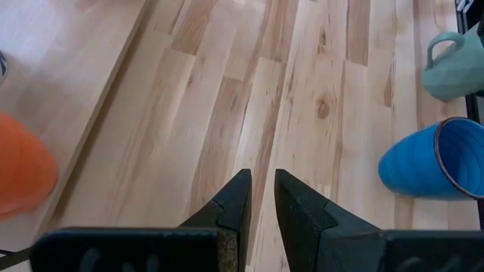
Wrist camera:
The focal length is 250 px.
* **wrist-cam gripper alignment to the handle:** right by 0.279 meters and up by 0.074 meters
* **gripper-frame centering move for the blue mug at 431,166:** right by 0.182 meters and down by 0.057 meters
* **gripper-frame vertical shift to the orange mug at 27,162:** down by 0.021 meters
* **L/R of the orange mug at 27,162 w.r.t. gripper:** left
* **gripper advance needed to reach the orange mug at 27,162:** 0.064 meters
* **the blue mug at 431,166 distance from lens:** 0.248 meters
